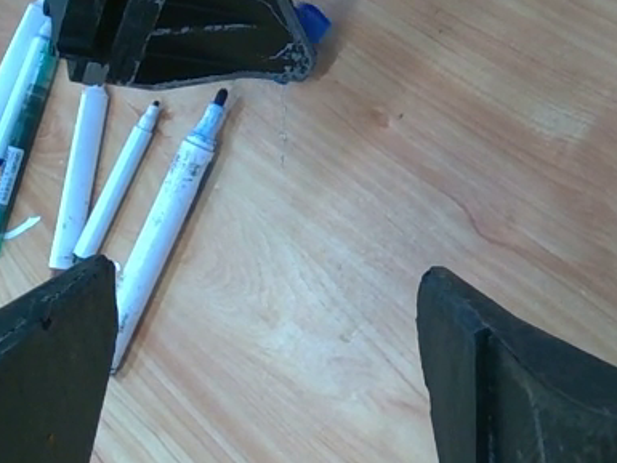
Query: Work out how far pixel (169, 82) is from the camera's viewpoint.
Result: Looks like 0.236 meters.
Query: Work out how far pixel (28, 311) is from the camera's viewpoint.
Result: Looks like 0.110 meters.
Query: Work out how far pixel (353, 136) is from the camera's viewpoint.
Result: Looks like 0.271 meters.
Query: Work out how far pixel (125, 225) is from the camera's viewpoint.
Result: Looks like 0.319 meters.
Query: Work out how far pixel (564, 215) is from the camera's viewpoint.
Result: Looks like 0.233 meters.
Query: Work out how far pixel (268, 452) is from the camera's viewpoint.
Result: Looks like 0.273 meters.
